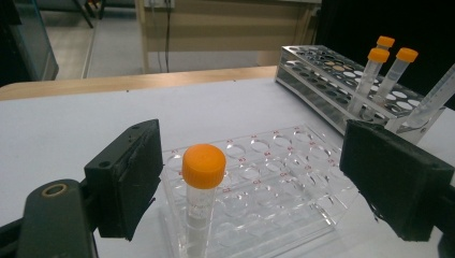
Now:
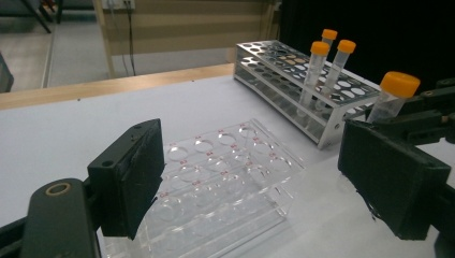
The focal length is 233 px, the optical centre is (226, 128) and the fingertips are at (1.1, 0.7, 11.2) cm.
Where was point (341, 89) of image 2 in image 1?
[397, 100]
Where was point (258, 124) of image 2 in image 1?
[312, 128]
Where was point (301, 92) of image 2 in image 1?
[349, 100]
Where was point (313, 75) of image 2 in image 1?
[367, 83]
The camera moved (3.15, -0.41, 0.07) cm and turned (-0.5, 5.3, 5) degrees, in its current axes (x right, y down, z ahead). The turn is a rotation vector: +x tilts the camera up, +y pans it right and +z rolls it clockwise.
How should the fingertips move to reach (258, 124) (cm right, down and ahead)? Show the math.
Same point in image 1: (312, 128)
Lens distortion: small
With the camera's turn undone = (312, 128) rotated by (0.5, -5.3, -5) degrees = (288, 120)
Shift in x = 288 − 258 = 30 px
Pixels from centre = 288 − 226 = 62 px
Depth = (focal length × move right − pixels from centre × move ahead) ÷ shift = (233 × 3.15 − 62 × 0.07) ÷ 30 = (733.95 − 4.34) ÷ 30 = 729.61 ÷ 30 = 24.3 cm
Right of the camera = (x − centre x) × depth ÷ focal length = (258 − 226) × 24.3 ÷ 233 = 3.3 cm
Down from the camera = (y − centre y) × depth ÷ focal length = (124 − 128) × 24.3 ÷ 233 = -0.4 cm
From the fingertips = (right, down, depth) − fingertips = (3.3, -0.4, 24.3) − (1.1, 0.7, 11.2) = (2.2, -1.1, 13.1) cm
Between the fingers? no
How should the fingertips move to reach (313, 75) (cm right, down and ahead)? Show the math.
Same point in image 1: (367, 83)
Lens distortion: small
With the camera's turn undone = (367, 83) rotated by (0.5, -5.3, -5) degrees = (335, 72)
Shift in x = 335 − 313 = 22 px
Pixels from centre = 335 − 226 = 109 px
Depth = (focal length × move right − pixels from centre × move ahead) ÷ shift = (233 × 3.15 − 109 × 0.07) ÷ 22 = (733.95 − 7.63) ÷ 22 = 726.32 ÷ 22 = 33.0 cm
Right of the camera = (x − centre x) × depth ÷ focal length = (313 − 226) × 33.0 ÷ 233 = 12.3 cm
Down from the camera = (y − centre y) × depth ÷ focal length = (75 − 128) × 33.0 ÷ 233 = -7.5 cm
From the fingertips = (right, down, depth) − fingertips = (12.3, -7.5, 33.0) − (1.1, 0.7, 11.2) = (11.2, -8.2, 21.8) cm
Between the fingers? no
